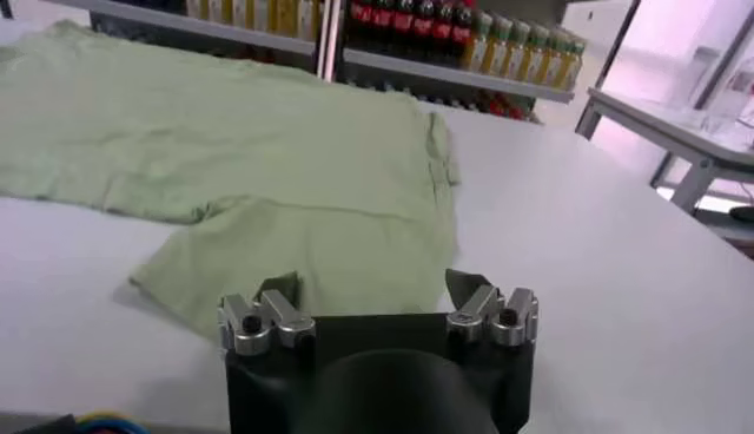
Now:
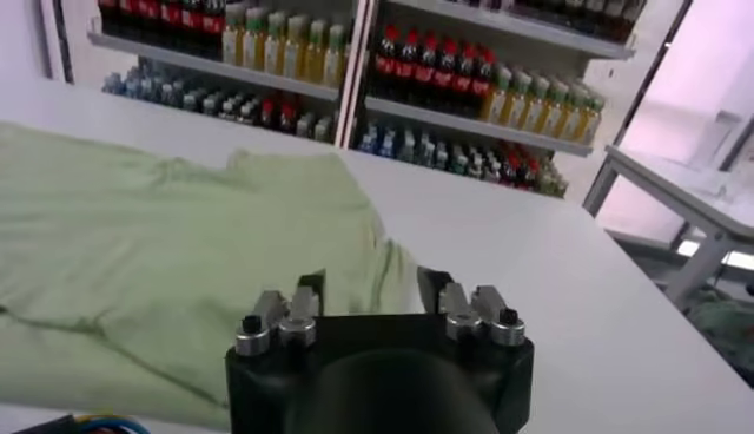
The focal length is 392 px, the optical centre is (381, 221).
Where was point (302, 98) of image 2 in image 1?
[275, 53]
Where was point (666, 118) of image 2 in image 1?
[643, 61]
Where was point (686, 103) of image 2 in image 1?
[659, 47]
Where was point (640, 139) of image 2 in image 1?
[619, 83]
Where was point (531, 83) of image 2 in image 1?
[512, 28]
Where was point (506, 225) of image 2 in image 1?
[513, 150]
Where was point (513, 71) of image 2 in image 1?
[493, 16]
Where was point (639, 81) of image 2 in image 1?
[619, 22]
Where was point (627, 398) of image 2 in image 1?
[663, 289]
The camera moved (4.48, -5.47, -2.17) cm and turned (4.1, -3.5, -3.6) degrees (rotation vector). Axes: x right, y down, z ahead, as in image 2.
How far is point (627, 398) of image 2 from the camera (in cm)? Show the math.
Match in image 1: (663, 289)
Lens distortion: small
With the camera's turn undone = (663, 289) rotated by (-4.1, 3.5, 3.6) degrees = (700, 342)
Shift in x = 700 - 627 = 73 px
Pixels from centre = 700 - 381 = 319 px
Depth = (focal length * move right - pixels from centre * move ahead) / shift = (392 * 4.48 - 319 * (-2.17)) / 73 = (1756.16 - (-692.23)) / 73 = 2448.39 / 73 = 33.5 cm
